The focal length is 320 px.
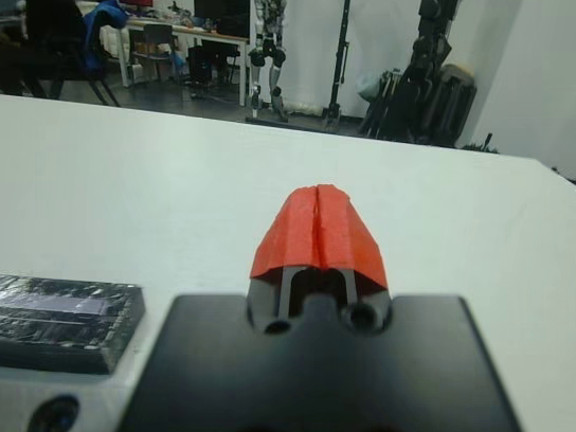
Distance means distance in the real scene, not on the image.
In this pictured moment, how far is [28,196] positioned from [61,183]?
0.124 feet

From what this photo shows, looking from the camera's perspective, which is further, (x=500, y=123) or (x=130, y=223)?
(x=500, y=123)

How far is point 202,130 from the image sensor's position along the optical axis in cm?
60.0

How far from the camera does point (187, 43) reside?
3.470 m

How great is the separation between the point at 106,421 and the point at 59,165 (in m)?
0.368

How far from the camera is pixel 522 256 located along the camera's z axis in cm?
34.2

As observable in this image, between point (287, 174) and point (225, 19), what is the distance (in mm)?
3624

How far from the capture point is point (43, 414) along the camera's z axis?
0.571ft

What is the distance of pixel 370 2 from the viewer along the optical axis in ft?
9.640

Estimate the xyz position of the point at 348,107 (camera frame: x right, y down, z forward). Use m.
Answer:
(0.662, -1.176, 3.404)

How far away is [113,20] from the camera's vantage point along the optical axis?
2292mm

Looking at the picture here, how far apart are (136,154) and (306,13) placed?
126.89 inches

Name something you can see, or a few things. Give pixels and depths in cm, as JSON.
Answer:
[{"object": "seated person", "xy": [34, 28], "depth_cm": 198.0}]

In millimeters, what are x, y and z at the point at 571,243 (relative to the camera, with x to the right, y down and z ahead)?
(365, 35, 376)

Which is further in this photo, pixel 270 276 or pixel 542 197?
pixel 542 197

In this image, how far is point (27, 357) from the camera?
19.2 centimetres

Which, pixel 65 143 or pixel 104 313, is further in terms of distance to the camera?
pixel 65 143

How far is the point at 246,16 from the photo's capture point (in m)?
3.360
